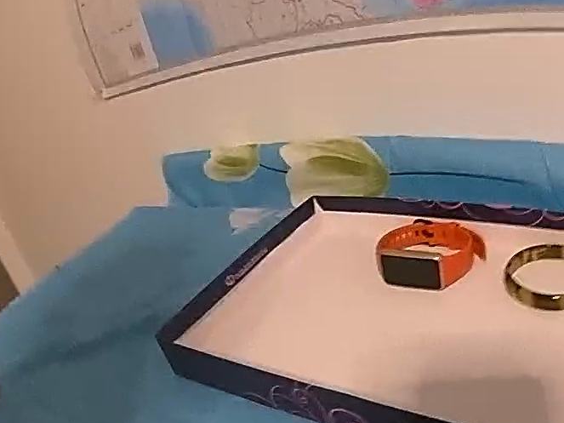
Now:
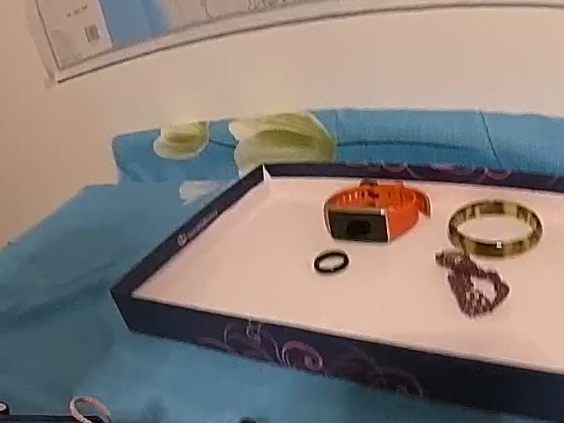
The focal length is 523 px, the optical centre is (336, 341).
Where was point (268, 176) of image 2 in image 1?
[319, 209]
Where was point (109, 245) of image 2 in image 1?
[157, 277]
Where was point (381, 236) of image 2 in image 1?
[435, 282]
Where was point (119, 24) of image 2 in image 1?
[164, 43]
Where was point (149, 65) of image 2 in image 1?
[196, 86]
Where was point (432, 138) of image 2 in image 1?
[488, 170]
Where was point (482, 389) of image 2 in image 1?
out of view
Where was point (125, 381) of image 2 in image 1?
out of view
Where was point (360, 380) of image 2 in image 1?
out of view
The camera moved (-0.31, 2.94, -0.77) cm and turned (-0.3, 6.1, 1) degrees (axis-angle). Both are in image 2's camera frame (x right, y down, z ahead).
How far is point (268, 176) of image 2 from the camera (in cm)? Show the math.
Same point in image 1: (319, 209)
Lens distortion: too large to triangulate
Depth by eye ≈ 42.1 cm
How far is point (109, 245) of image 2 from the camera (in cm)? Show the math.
Same point in image 1: (157, 277)
Lens distortion: too large to triangulate
Depth by eye ≈ 42.4 cm
